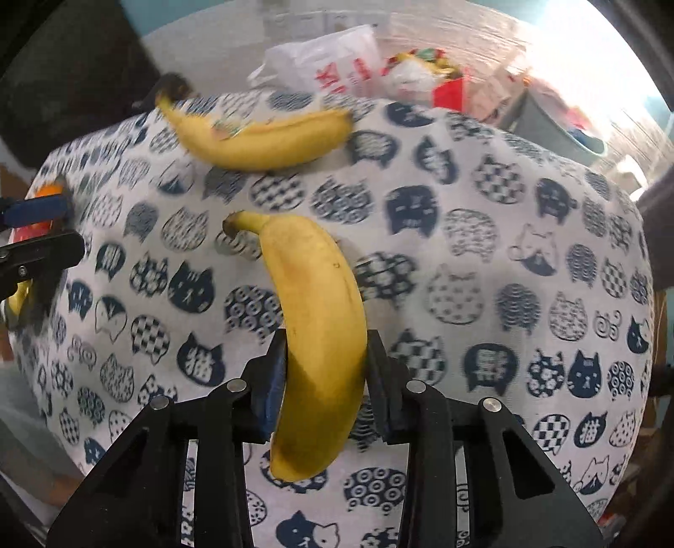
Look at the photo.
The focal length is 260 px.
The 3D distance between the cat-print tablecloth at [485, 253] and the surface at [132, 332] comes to 267 mm.
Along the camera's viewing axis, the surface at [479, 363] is 135 mm out.
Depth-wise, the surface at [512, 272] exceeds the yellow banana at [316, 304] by 43 mm.
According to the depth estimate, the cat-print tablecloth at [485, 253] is 154 mm from the camera.
